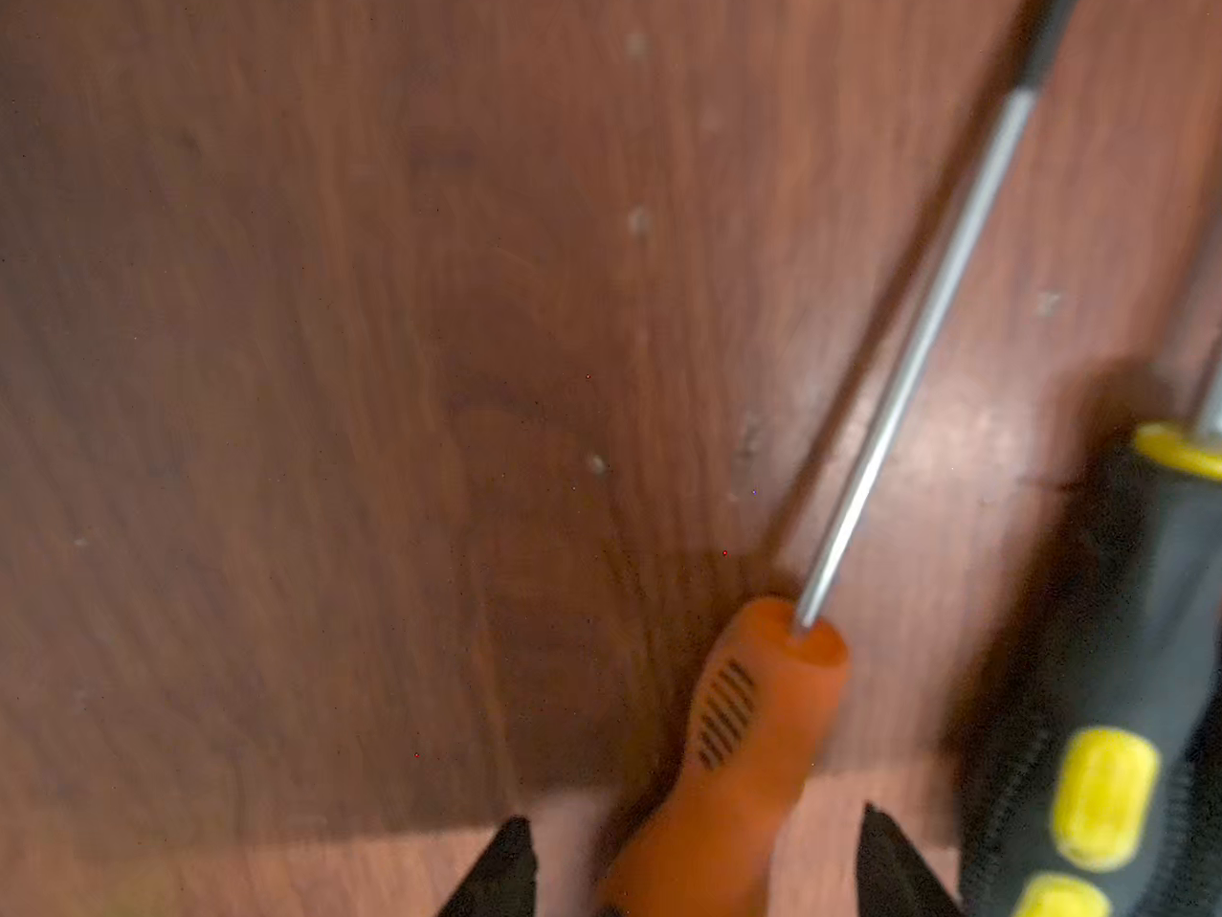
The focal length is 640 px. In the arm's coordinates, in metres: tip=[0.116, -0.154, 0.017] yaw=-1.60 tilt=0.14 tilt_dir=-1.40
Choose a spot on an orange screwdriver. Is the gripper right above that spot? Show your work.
Orange screwdriver: pixel (741, 755)
Spot straight below the gripper: (705, 826)
Gap right in the image ~ 0.005 m
Gap up in the image ~ 0.016 m
Image right, in the arm's axes = (cos(yaw), sin(yaw)) = (cos(-1.60), sin(-1.60)) = (-0.029, -1.000)
Image up, in the arm's axes = (-sin(yaw), cos(yaw)) = (1.000, -0.029)
Move = gap right * image right + gap up * image up = 0.005 * (-0.029, -1.000) + 0.016 * (1.000, -0.029) = (0.016, -0.005) m
Target = tip + move = (0.116, -0.154) + (0.016, -0.005) = (0.132, -0.159) m
Distance to move = sqrt(0.016**2 + (-0.005)**2) = 0.017 m
Lined up (within 0.02 m)? 0.017 < 0.02, so yes
